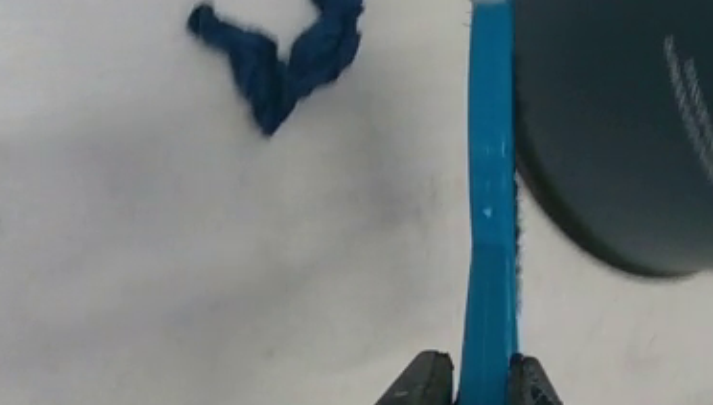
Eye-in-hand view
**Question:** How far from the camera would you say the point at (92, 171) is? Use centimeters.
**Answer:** ~27.7 centimeters

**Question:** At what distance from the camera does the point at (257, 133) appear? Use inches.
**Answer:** ~11.9 inches

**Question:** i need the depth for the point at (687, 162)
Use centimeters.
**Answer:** ~28.1 centimeters

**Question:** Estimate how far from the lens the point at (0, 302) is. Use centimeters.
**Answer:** ~26.3 centimeters

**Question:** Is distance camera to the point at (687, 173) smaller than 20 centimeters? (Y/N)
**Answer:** N

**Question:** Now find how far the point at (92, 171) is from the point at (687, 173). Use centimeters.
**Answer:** ~19.8 centimeters

